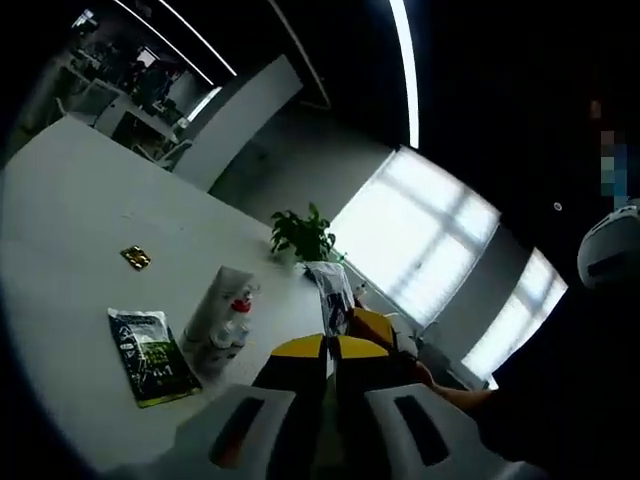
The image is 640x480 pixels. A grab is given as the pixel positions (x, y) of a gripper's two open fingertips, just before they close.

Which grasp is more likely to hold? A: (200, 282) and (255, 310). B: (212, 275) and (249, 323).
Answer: B

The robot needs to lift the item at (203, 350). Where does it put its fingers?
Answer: [[203, 274], [253, 298]]

